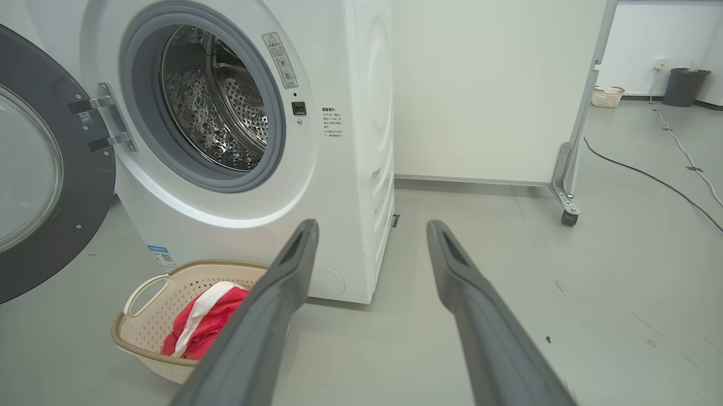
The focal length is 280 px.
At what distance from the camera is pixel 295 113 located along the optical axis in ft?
1.519

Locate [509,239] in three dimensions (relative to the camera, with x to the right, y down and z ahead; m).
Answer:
(0.481, 0.057, 0.877)

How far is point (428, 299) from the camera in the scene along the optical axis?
699 mm

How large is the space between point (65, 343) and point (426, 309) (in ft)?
2.926

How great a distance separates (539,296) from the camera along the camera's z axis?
0.679 meters

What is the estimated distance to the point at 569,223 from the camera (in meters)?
0.904

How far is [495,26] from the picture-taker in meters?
0.807

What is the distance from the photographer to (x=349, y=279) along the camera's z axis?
62.5 cm

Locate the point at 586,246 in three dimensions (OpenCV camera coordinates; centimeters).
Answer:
(69.2, 7.8, 81.9)

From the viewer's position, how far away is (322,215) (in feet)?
1.768

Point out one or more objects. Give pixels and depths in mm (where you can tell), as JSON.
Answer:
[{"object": "dark bin", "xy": [683, 85]}, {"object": "wheeled partition", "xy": [486, 84], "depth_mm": 893}]

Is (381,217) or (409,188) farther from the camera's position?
(409,188)

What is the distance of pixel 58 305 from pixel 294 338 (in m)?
0.731

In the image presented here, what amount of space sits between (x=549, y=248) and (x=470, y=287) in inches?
36.36

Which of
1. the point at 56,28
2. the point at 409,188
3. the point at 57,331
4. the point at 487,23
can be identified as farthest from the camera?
the point at 409,188

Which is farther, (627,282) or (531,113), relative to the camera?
(531,113)

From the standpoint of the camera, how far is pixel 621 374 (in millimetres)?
499

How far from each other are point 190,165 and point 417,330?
2.055 feet
